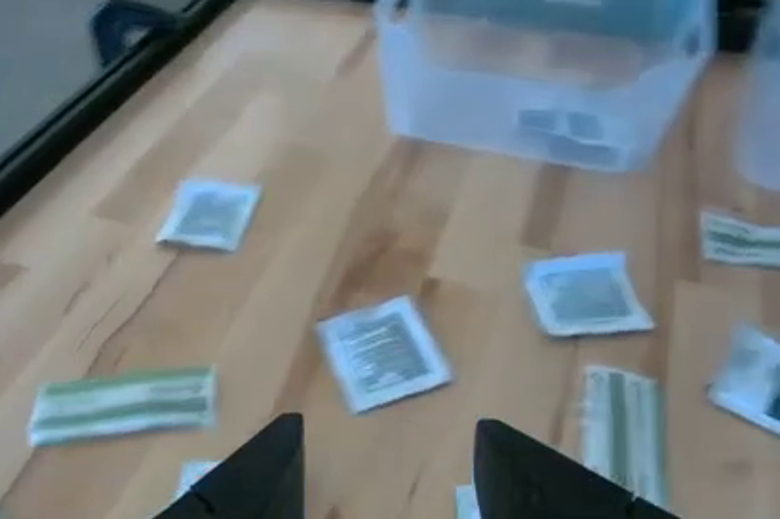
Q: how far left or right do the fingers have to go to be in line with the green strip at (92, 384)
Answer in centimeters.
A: Should be 14 cm left.
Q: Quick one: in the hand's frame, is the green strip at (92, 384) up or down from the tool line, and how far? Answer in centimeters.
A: Move 7 cm down.
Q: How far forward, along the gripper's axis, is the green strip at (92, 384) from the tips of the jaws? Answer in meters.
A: About 0.19 m.
